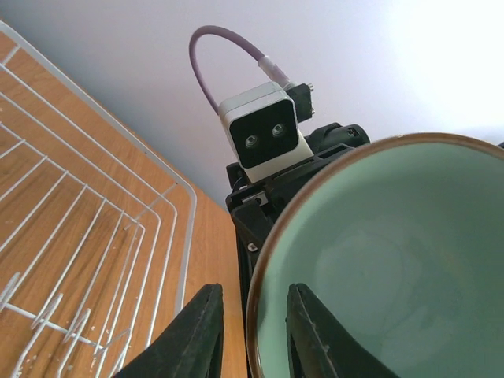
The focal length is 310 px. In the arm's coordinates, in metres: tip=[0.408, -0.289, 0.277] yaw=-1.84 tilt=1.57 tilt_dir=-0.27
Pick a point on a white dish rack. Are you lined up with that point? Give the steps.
White dish rack: at (131, 239)
Where the gripper would land if it went straight down: below the image
Error right in the image ≈ 0.023 m
Error up in the image ≈ 0.310 m
Image right, in the arm's axes = (cos(yaw), sin(yaw)) = (cos(-1.84), sin(-1.84)) = (-0.266, -0.964)
Image up, in the arm's axes = (-sin(yaw), cos(yaw)) = (0.964, -0.266)
Move = error right · image right + error up · image up = 0.023 · (-0.266, -0.964) + 0.310 · (0.964, -0.266) = (0.293, -0.105) m
Target = tip + move = (0.408, -0.289) + (0.293, -0.105) = (0.701, -0.394) m
Distance to move = √(0.293² + (-0.105)²) = 0.311 m
Lined up (within 0.02 m)? 0.311 ≥ 0.02, so no
